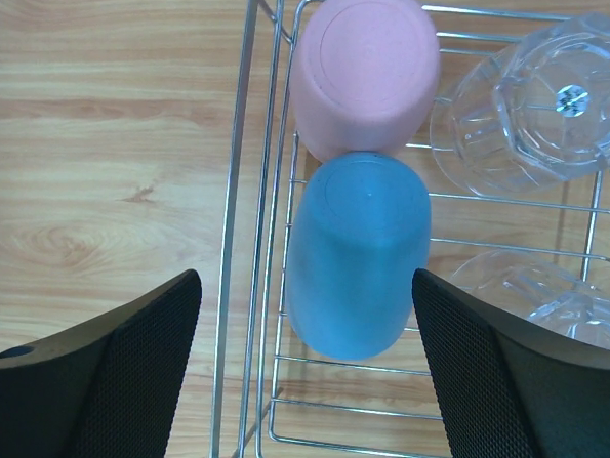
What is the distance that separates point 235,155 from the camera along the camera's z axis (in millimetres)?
176

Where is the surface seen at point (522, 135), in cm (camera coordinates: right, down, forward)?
(9.1, -3.9, 16.3)

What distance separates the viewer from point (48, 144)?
292 mm

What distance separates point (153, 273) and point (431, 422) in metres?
0.23

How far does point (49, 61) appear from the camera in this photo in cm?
28.6

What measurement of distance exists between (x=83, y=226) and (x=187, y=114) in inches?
4.53

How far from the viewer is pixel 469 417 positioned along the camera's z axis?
0.10m

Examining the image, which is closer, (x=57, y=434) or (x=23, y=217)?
(x=57, y=434)

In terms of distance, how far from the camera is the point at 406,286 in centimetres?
16.7

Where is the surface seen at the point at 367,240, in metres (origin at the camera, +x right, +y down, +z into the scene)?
(0.024, 0.004, 0.152)

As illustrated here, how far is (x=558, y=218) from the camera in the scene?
0.899 feet

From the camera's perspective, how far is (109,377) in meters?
0.08

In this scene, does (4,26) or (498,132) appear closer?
(498,132)

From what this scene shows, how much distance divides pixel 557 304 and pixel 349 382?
168 mm

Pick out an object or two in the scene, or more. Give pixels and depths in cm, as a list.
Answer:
- pink cup (365, 71): 14.4 cm
- dish rack (233, 182): 17.7 cm
- blue cup (360, 251): 15.3 cm

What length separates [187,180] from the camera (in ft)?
0.94

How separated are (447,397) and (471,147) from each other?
13.0cm

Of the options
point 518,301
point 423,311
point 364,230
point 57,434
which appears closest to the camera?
point 57,434
